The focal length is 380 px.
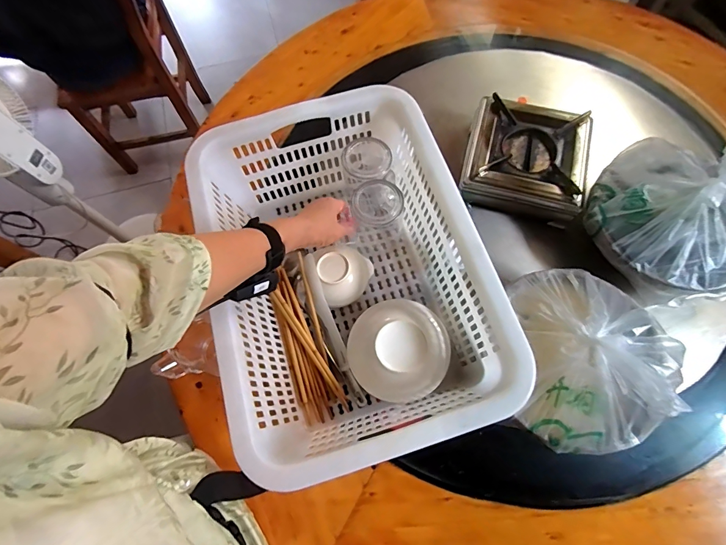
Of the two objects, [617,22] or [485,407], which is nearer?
[485,407]

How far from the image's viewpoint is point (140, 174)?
1.742 metres

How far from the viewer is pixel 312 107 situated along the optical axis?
0.600 metres

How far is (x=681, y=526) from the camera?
0.571 metres

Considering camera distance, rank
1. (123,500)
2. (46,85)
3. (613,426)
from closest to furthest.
(123,500), (613,426), (46,85)

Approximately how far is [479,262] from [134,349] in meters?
0.402

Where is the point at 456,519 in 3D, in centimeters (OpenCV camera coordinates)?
(14.1, 37.4, 57.8)

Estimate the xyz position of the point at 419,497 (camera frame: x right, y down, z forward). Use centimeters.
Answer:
(8.8, 34.6, 58.9)

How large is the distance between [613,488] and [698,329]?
1.003ft

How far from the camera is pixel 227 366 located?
451mm

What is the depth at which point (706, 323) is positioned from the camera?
0.643 m

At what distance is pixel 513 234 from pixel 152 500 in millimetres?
658

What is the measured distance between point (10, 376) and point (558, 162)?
75.0cm

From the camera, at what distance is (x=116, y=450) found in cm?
24.9

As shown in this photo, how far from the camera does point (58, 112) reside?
1.848 meters

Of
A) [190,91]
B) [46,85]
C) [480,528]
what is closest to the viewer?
[480,528]

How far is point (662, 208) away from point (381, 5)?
2.624 feet

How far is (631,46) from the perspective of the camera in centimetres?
91.6

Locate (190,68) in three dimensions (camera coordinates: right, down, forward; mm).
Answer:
(-731, -861, 1613)

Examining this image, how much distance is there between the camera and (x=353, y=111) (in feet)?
2.022

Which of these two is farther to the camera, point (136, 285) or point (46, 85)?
point (46, 85)

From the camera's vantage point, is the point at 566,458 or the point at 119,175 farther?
the point at 119,175

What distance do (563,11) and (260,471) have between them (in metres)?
1.194
